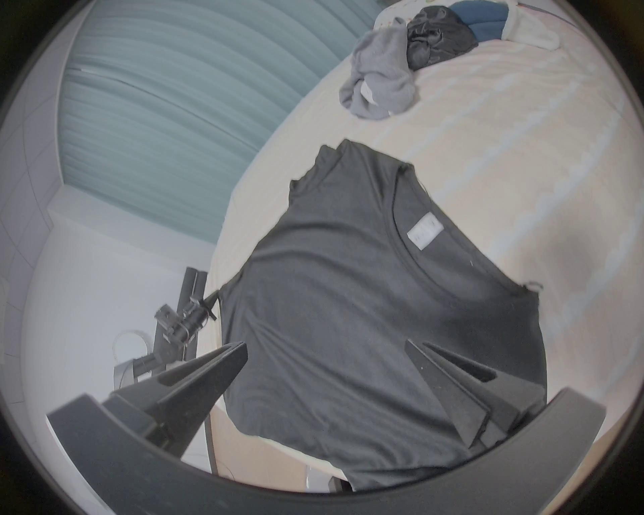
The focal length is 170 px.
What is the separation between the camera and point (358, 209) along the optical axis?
22.1cm

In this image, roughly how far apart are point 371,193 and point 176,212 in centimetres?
247.7

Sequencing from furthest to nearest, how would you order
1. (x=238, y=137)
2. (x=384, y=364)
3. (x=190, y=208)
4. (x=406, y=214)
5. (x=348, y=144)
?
1. (x=190, y=208)
2. (x=238, y=137)
3. (x=348, y=144)
4. (x=406, y=214)
5. (x=384, y=364)

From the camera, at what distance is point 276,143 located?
0.752 m

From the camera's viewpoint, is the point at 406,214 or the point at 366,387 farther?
the point at 406,214

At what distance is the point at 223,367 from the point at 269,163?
78.9 cm

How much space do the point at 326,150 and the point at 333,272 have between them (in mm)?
260

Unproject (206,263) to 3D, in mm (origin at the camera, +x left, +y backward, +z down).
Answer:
(1644, -2218, 78)

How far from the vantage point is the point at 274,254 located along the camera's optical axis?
348 mm

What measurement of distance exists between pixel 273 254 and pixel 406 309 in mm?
274

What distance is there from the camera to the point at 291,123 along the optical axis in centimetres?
71.8

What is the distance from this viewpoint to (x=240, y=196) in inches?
36.66

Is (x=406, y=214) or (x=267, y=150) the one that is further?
(x=267, y=150)

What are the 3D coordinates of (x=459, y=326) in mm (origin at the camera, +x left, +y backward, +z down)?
(-108, -108, 54)

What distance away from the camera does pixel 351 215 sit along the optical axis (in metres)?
0.227

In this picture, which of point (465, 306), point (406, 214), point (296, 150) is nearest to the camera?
point (465, 306)

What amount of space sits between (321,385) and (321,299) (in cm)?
10.8

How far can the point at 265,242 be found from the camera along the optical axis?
1.276ft

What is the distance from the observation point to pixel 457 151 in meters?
0.140

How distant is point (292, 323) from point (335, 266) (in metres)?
0.110

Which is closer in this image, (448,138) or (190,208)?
(448,138)

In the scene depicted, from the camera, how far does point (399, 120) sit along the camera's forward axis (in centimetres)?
21.2

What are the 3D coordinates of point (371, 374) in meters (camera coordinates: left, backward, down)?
(-0.049, -0.145, 0.112)
